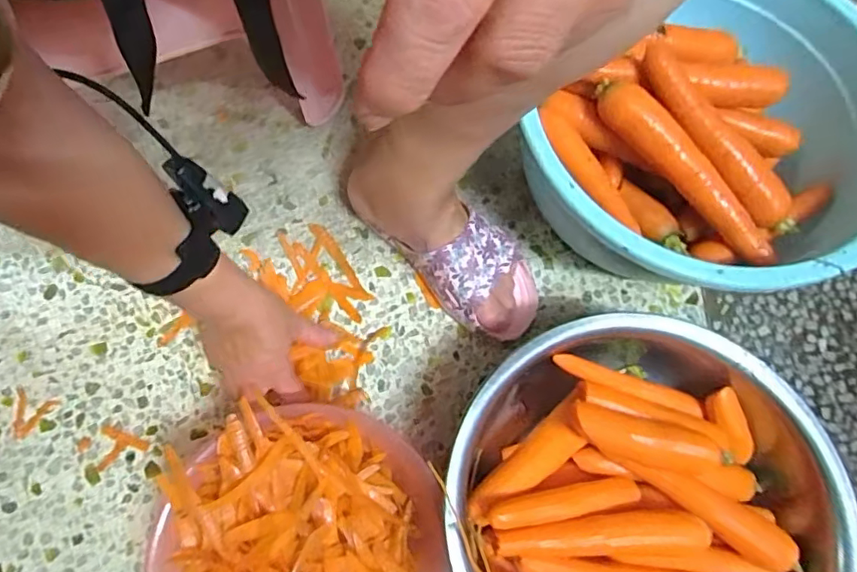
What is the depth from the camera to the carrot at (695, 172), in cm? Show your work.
Opposite edges: (605, 87), (773, 252)
True size parallel to the image plane: about 22.2 cm
Apparent size = sqrt((773 - 605)^2 + (252 - 87)^2) = 235 px
Focal length: about 530 px
Depth = focal length * true size / apparent size = 530 * 22.2 / 235 = 50.1 cm
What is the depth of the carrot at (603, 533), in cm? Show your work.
Opposite edges: (493, 541), (709, 527)
True size parallel to the image plane: about 18.6 cm
Apparent size = sqrt((709 - 493)^2 + (541 - 527)^2) = 216 px
Depth = focal length * true size / apparent size = 530 * 18.6 / 216 = 45.6 cm
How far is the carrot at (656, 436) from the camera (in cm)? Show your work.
Opposite edges: (575, 423), (722, 462)
True size parallel to the image plane: about 13.4 cm
Apparent size = sqrt((722 - 575)^2 + (462 - 423)^2) = 152 px
Depth = focal length * true size / apparent size = 530 * 13.4 / 152 = 46.7 cm
